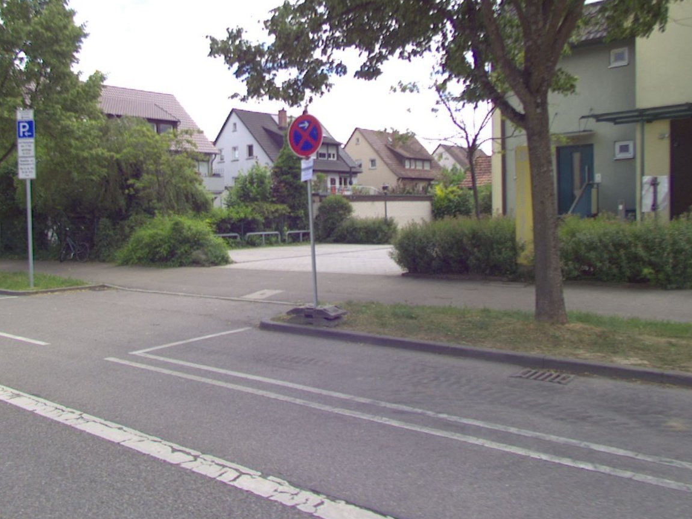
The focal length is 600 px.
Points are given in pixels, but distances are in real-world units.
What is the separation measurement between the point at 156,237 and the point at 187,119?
1237 inches

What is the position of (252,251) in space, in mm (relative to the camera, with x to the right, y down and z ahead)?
(-3616, -281, 22954)

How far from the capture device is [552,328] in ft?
24.0

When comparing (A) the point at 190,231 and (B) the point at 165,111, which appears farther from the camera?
(B) the point at 165,111

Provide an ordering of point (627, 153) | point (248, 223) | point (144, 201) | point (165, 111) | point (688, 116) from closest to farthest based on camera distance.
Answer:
point (688, 116), point (627, 153), point (144, 201), point (248, 223), point (165, 111)

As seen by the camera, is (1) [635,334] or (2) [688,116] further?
(2) [688,116]

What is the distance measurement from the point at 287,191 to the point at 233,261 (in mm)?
11003

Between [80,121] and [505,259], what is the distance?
13.9 metres

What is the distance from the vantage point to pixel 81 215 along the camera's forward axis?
21.2 metres

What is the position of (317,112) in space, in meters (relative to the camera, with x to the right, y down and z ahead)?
(-0.42, -2.07, 8.65)

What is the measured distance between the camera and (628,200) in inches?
757

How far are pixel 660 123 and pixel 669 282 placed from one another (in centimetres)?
854

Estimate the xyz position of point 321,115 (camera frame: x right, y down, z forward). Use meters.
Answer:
(-0.35, -1.99, 8.52)

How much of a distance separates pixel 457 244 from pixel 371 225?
14.3 m

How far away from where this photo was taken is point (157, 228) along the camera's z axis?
1794 centimetres

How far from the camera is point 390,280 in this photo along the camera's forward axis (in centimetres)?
1267

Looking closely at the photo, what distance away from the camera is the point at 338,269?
15.0 m

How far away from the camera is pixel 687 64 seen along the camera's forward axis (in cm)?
1705

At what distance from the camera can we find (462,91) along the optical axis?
10.5 meters

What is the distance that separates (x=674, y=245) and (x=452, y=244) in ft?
11.9

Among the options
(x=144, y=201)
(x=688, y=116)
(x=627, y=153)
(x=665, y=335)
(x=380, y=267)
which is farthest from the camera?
(x=144, y=201)

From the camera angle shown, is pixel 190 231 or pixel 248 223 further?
pixel 248 223

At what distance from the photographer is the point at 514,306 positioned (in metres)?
9.65
